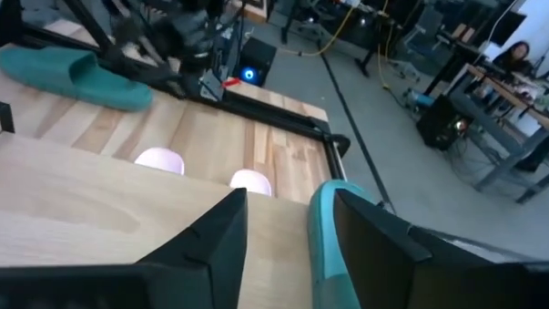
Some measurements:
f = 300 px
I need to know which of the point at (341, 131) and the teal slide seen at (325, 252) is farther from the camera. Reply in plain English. I think the point at (341, 131).
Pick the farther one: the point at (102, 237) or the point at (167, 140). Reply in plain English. The point at (167, 140), by depth.
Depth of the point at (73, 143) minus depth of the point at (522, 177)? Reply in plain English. About -2.51 metres.
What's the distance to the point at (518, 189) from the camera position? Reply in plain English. 3.16 metres.
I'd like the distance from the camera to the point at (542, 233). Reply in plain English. I'd estimate 2.73 metres.
